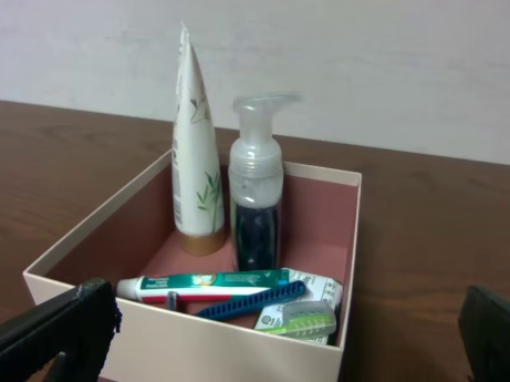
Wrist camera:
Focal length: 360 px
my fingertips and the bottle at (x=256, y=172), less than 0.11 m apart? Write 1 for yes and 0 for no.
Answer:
0
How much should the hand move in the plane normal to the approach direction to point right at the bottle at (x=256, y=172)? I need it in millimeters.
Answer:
left: 22 mm, down: 35 mm
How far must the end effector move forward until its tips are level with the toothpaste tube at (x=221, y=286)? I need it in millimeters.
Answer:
145 mm
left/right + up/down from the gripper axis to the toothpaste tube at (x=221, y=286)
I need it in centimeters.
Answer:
left: 4.8 cm, down: 11.6 cm
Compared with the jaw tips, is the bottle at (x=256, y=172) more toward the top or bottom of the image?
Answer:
top
